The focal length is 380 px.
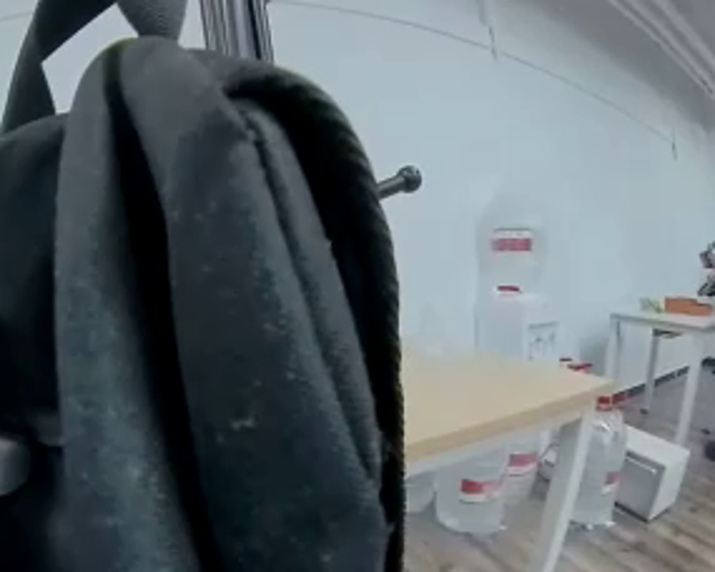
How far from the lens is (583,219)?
2317 mm

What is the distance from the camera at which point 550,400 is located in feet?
2.137

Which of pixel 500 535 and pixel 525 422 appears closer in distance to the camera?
pixel 525 422

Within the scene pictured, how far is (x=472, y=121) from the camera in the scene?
1.880 metres

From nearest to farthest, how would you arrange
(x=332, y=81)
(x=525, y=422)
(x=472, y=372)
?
(x=525, y=422) → (x=472, y=372) → (x=332, y=81)

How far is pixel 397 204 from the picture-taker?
1670 millimetres

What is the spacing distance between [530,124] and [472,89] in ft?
1.365

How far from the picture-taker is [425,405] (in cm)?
64.1

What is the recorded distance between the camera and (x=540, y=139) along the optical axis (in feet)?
6.959

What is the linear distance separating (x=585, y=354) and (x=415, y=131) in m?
1.759

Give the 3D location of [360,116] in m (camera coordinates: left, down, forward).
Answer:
(-0.027, -0.684, 1.591)

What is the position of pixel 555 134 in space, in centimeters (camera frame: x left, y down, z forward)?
(-112.3, -89.1, 219.0)

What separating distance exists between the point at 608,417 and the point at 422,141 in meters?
1.332

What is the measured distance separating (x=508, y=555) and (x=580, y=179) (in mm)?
2108

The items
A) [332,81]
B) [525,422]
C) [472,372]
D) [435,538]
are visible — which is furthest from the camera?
[332,81]

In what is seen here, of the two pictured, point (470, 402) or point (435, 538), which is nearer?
point (470, 402)

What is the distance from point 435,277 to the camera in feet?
5.809

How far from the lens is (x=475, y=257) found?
1.883 metres

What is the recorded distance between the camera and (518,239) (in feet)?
5.689

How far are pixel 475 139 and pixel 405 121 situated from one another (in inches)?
15.58

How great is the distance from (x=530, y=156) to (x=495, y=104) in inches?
12.90

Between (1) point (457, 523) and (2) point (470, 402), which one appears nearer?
(2) point (470, 402)

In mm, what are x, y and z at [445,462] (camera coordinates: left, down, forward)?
(-142, 254, 534)
